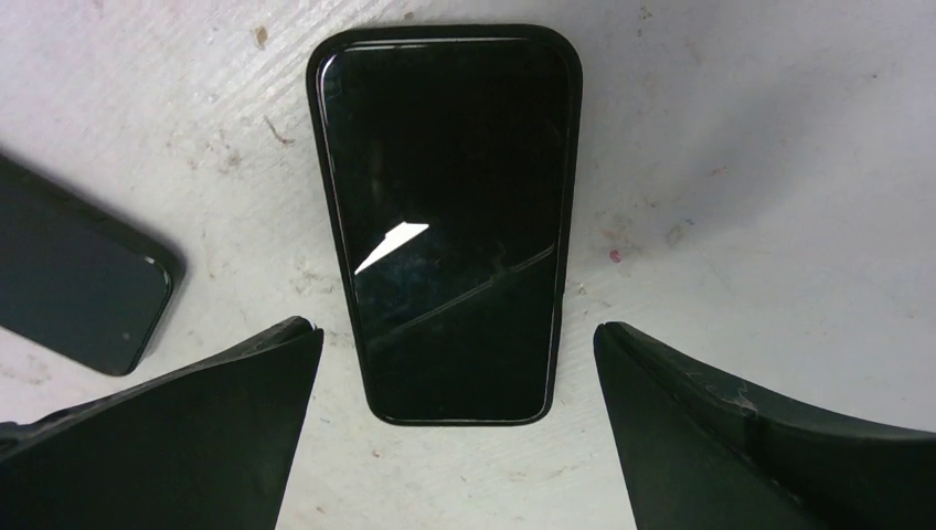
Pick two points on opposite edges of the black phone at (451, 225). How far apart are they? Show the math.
True size ≈ 7.5 cm
Endpoints: (331, 225), (570, 225)
Size in the image = 570 - 331 = 239 px
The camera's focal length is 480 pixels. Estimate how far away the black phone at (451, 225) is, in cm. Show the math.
Distance from the camera = focal length × true size / size in the image = 480 × 7.5 / 239 = 15.1 cm
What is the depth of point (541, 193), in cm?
14.4
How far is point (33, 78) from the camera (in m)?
0.14
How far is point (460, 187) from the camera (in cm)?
14.4
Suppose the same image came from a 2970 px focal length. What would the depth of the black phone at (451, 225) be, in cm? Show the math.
Distance from the camera = focal length × true size / size in the image = 2970 × 7.5 / 239 = 93.2 cm
